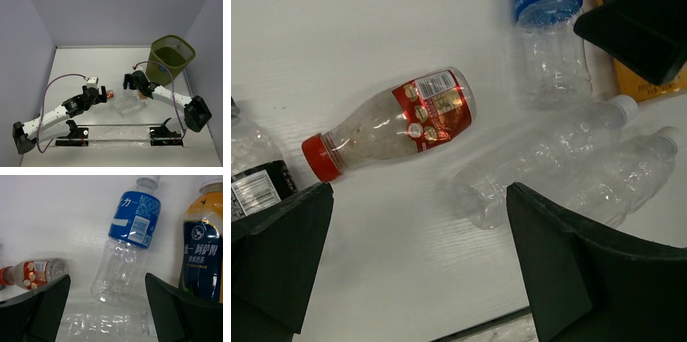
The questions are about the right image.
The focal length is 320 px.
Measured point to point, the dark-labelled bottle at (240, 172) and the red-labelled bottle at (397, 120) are 11.8 cm apart.
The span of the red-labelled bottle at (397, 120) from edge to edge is 5.9 cm.
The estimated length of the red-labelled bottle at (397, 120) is 14.4 cm.
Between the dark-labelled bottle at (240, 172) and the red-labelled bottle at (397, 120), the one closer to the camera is the dark-labelled bottle.
